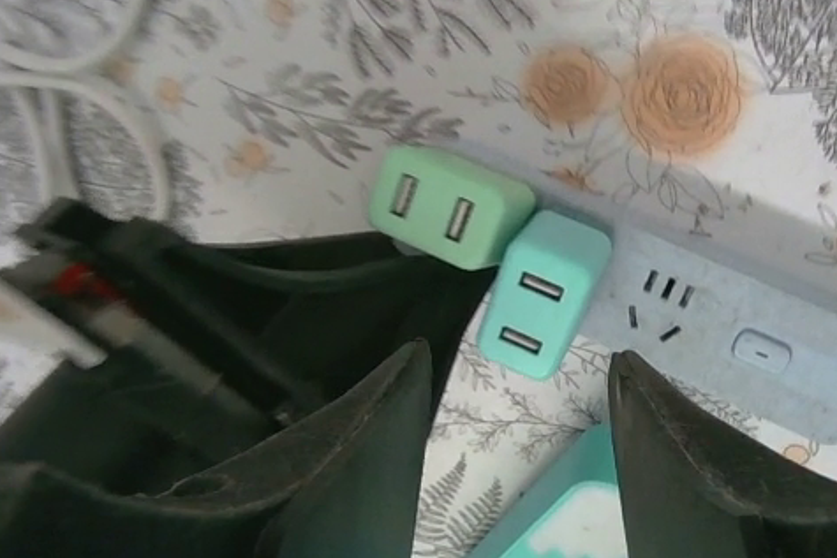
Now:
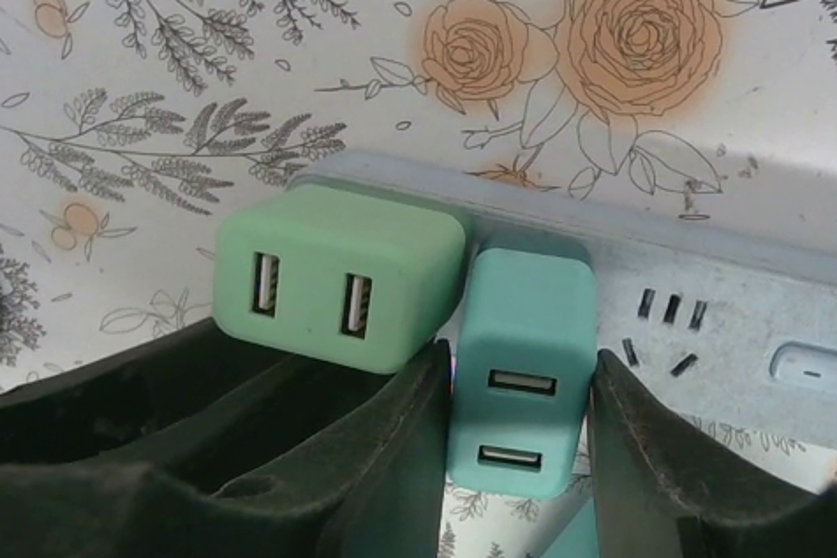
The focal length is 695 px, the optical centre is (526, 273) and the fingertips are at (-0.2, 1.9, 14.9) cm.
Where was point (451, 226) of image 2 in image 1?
[527, 192]
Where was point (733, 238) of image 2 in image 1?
[725, 252]
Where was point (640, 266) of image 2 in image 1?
[650, 252]
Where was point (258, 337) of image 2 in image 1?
[390, 230]
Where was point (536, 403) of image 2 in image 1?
[547, 304]
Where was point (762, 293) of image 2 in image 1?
[734, 287]
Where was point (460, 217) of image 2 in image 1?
[533, 190]
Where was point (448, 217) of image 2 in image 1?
[526, 187]
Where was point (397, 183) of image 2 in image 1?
[492, 164]
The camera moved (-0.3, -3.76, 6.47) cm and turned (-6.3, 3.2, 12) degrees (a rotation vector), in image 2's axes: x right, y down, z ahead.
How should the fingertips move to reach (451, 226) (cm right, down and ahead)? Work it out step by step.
Same point in image 1: (527, 192)
Lens distortion: small
Without the rotation = (527, 192) rotated by (6.3, -3.2, -12) degrees = (463, 119)
Parallax in y = 119 - 226 = -107 px
Pixels from centre = 119 - 273 = -154 px
Depth = (focal length * move down - pixels from centre * move ahead) / parallax = (695 * (-3.76) - (-154) * 6.47) / (-107) = (-2613.2 - (-996.38)) / (-107) = -1616.82 / (-107) = 15.1 cm
Right of the camera = (x - centre x) * depth / focal length = (451 - 526) * 15.1 / 695 = -1.6 cm
Down from the camera = (y - centre y) * depth / focal length = (226 - 273) * 15.1 / 695 = -1.0 cm
Offset = (right, down, depth) - fingertips = (-1.6, -1.0, 15.1) - (-0.2, 1.9, 14.9) = (-1.4, -2.9, 0.2) cm
Would closing now pinch that exact spot? no
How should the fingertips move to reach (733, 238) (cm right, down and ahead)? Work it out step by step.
Same point in image 1: (725, 252)
Lens distortion: small
Without the rotation = (725, 252) rotated by (6.3, -3.2, -12) degrees = (669, 139)
Parallax in y = 139 - 238 = -99 px
Pixels from centre = 139 - 273 = -134 px
Depth = (focal length * move down - pixels from centre * move ahead) / parallax = (695 * (-3.76) - (-134) * 6.47) / (-99) = (-2613.2 - (-866.98)) / (-99) = -1746.22 / (-99) = 17.6 cm
Right of the camera = (x - centre x) * depth / focal length = (733 - 526) * 17.6 / 695 = 5.2 cm
Down from the camera = (y - centre y) * depth / focal length = (238 - 273) * 17.6 / 695 = -0.9 cm
Offset = (right, down, depth) - fingertips = (5.2, -0.9, 17.6) - (-0.2, 1.9, 14.9) = (5.4, -2.8, 2.7) cm
Would closing now pinch that exact spot? no
